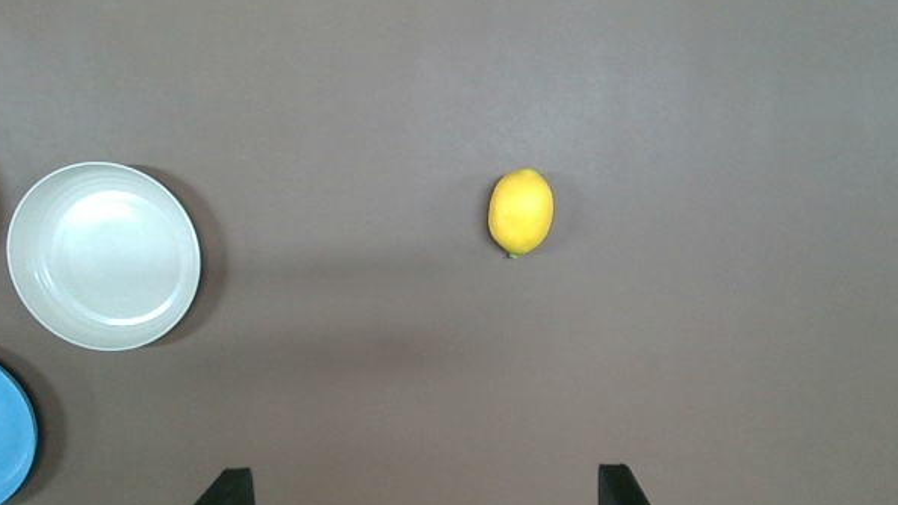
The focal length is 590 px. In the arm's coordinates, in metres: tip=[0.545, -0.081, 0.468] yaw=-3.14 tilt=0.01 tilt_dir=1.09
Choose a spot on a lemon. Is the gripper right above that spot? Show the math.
Lemon: pixel (520, 201)
Spot straight below the gripper: (454, 260)
Offset right in the picture ~ 0.066 m
Offset up in the picture ~ 0.064 m
Picture right, in the arm's axes = (cos(yaw), sin(yaw)) = (cos(-3.14), sin(-3.14)) = (-1.000, -0.002)
Picture up, in the arm's axes = (-sin(yaw), cos(yaw)) = (0.002, -1.000)
Move = offset right * picture right + offset up * picture up = 0.066 * (-1.000, -0.002) + 0.064 * (0.002, -1.000) = (-0.066, -0.064) m
Goal = tip + move = (0.545, -0.081) + (-0.066, -0.064) = (0.479, -0.145) m
Length of the move = sqrt((-0.066)**2 + (-0.064)**2) = 0.092 m
Lined up (within 0.02 m)? 0.092 >= 0.02, so no
